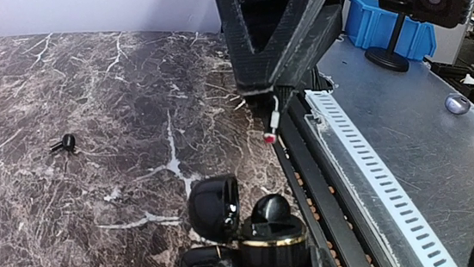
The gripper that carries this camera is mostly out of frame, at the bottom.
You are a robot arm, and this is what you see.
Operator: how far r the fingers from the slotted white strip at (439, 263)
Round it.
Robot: 9 inches.
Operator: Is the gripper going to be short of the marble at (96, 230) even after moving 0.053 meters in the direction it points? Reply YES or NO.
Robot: YES.
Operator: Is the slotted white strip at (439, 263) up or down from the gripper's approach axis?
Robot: Down.
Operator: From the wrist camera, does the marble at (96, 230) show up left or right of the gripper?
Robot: Left.
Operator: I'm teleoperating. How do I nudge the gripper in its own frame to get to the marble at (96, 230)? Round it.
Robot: Left by 6 inches, down by 3 inches, forward by 3 inches.
